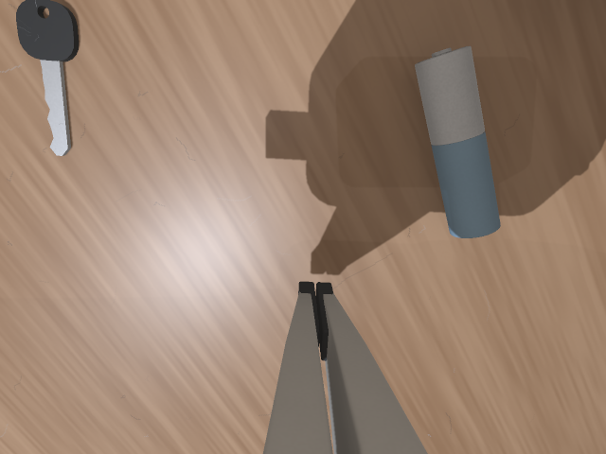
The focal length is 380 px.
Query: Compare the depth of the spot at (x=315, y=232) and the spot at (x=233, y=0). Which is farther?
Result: The spot at (x=315, y=232).
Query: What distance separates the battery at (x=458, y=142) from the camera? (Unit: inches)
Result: Looks like 5.1 inches.
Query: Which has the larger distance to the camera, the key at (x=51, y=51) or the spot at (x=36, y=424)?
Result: It's the spot at (x=36, y=424).
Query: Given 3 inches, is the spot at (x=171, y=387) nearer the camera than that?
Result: No.
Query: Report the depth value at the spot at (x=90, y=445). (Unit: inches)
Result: Its depth is about 7.4 inches.
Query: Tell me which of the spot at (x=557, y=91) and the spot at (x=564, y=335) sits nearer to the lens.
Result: It's the spot at (x=557, y=91).
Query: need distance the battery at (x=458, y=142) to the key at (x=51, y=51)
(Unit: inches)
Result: About 5.7 inches, straight-line.
